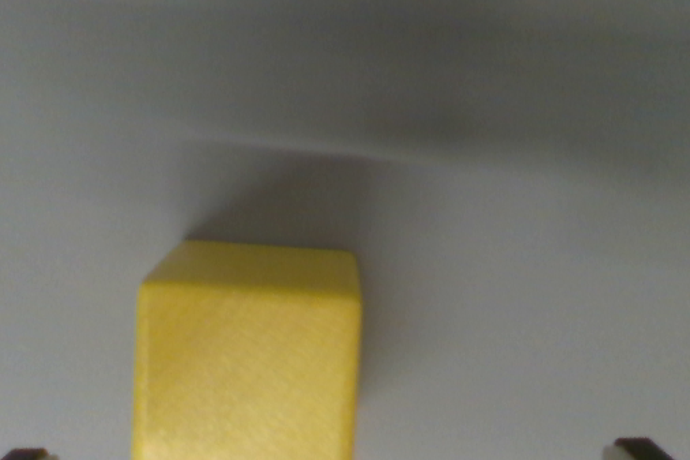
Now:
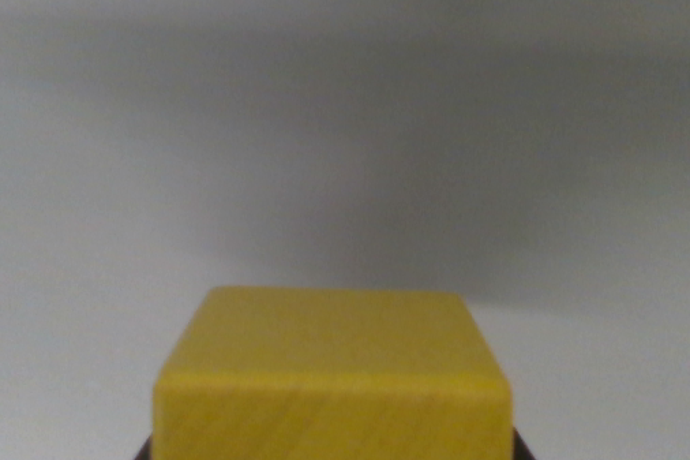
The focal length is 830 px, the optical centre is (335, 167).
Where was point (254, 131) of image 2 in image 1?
[170, 102]
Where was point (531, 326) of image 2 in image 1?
[427, 280]
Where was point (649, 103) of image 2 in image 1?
[531, 74]
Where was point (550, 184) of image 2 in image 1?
[442, 150]
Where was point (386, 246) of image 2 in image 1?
[294, 207]
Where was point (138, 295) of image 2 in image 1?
[65, 254]
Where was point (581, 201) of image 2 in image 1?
[471, 165]
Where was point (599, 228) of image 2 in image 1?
[487, 189]
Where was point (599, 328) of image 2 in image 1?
[489, 281]
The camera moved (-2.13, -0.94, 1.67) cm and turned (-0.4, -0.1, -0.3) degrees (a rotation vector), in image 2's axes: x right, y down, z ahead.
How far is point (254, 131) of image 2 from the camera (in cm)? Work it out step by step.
Same point in image 1: (170, 102)
Lens distortion: small
Corrected for the turn = (170, 102) rotated by (0.4, 0.1, 0.3) degrees = (172, 95)
Disparity in x = 172 - 254 = -82 px
Pixels from centre = 172 - 335 = -163 px
Depth = (focal length × move right - pixels from centre × move ahead) / disparity = (830 × (-2.13) - (-163) × 1.67) / (-82) = (-1767.9 - (-272.21)) / (-82) = -1495.69 / (-82) = 18.2 cm
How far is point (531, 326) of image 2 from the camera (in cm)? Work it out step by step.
Same point in image 1: (427, 280)
Lens distortion: small
Corrected for the turn = (427, 280) rotated by (0.4, 0.1, 0.3) degrees = (428, 275)
Disparity in x = 428 - 531 = -103 px
Pixels from centre = 428 - 335 = 93 px
Depth = (focal length × move right - pixels from centre × move ahead) / disparity = (830 × (-2.13) - 93 × 1.67) / (-103) = (-1767.9 - 155.31) / (-103) = -1923.21 / (-103) = 18.7 cm
